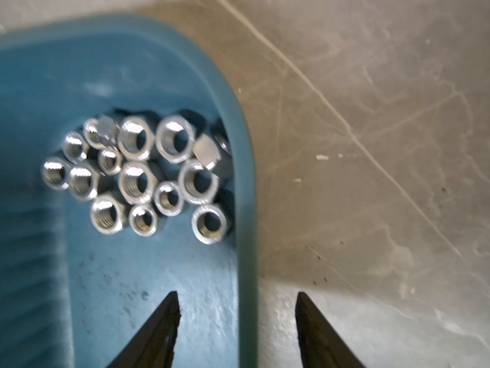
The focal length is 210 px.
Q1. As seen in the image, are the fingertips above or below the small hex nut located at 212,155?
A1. Below.

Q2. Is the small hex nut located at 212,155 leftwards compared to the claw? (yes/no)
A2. Yes.

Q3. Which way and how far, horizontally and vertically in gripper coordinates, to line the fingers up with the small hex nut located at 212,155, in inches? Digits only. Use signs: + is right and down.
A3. -0.4, -2.0

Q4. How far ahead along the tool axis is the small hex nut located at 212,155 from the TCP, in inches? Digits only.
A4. 1.7

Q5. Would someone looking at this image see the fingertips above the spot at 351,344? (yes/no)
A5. Yes.

